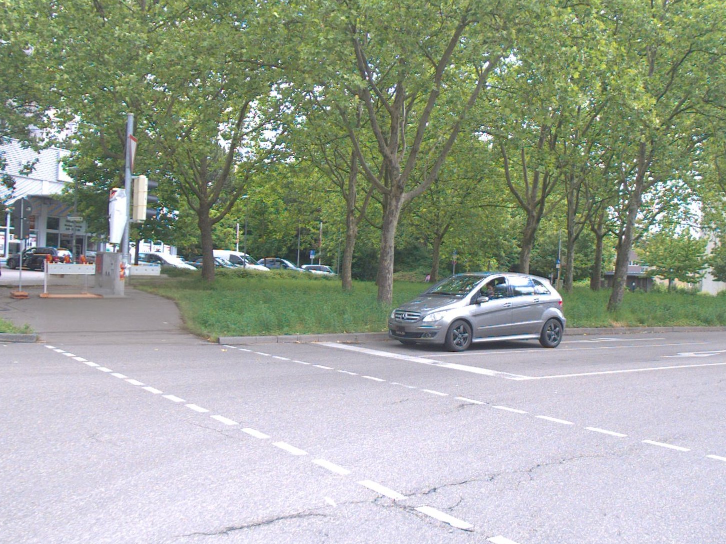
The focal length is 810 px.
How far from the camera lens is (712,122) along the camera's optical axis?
2604cm

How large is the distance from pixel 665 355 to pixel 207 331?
9531mm

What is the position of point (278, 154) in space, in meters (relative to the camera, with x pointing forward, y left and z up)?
(36.38, 3.81, 5.03)

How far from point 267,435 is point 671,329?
2046cm

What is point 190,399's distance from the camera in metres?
9.21

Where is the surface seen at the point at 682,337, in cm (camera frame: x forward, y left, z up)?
(2201, -874, -171)

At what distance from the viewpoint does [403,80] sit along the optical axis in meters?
17.2

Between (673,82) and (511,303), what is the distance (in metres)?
10.9

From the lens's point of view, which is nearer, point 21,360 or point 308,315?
point 21,360

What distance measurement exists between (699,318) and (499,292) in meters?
12.1

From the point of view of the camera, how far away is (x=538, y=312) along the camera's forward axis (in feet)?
57.7

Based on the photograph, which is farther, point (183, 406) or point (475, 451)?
point (183, 406)

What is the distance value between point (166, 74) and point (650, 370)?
11.6m

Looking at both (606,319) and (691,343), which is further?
(606,319)

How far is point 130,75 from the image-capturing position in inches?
821

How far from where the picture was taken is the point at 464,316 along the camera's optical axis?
1637cm

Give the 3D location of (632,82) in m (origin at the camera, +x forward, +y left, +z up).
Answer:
(20.88, -7.00, 4.71)

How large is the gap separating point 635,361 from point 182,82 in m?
12.2

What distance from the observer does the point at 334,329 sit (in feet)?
59.9

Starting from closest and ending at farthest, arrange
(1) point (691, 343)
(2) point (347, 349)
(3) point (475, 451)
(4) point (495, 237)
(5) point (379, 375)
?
(3) point (475, 451) → (5) point (379, 375) → (2) point (347, 349) → (1) point (691, 343) → (4) point (495, 237)

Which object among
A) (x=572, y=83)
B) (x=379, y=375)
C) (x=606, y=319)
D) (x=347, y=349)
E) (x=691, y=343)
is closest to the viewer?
(x=379, y=375)

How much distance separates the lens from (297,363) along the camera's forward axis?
13186mm

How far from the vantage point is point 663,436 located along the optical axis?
26.5 ft
